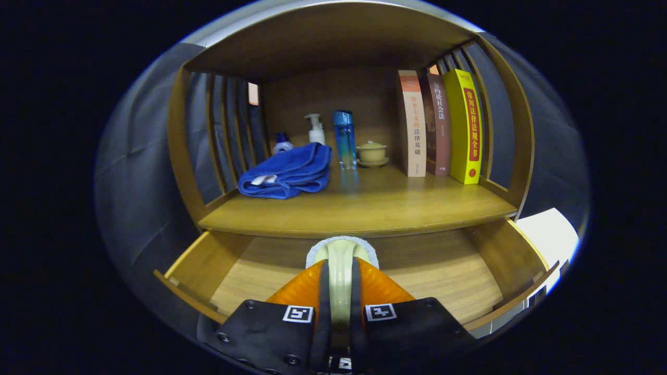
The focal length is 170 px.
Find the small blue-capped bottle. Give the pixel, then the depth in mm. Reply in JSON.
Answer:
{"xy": [282, 141], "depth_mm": 489}

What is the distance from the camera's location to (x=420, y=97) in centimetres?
27.2

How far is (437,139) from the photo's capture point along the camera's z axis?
31.1 centimetres

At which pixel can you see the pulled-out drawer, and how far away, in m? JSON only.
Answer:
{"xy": [448, 265], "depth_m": 0.224}

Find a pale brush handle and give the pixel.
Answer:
(341, 281)

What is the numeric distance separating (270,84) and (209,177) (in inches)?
16.63

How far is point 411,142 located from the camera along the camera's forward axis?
32.2 centimetres

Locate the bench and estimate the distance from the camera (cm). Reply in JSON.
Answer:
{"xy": [365, 205], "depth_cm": 25.3}

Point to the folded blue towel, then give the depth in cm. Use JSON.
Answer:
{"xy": [287, 172], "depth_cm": 31.5}

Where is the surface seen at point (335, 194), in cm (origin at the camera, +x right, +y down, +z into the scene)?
(-0.4, 0.0, 30.6)

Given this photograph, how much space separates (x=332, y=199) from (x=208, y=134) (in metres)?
0.321

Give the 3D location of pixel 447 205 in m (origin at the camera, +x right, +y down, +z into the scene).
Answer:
(0.163, 0.020, 0.217)

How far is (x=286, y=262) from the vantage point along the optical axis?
294 millimetres

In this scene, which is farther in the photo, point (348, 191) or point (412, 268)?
point (348, 191)

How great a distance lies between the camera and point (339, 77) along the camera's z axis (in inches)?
16.34

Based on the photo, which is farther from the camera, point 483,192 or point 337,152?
point 337,152

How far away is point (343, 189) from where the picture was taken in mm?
327

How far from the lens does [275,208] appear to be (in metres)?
0.275

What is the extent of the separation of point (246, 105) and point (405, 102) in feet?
1.414

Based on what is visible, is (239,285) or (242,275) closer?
(239,285)

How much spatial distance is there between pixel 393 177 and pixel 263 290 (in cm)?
37.1

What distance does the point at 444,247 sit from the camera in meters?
0.267
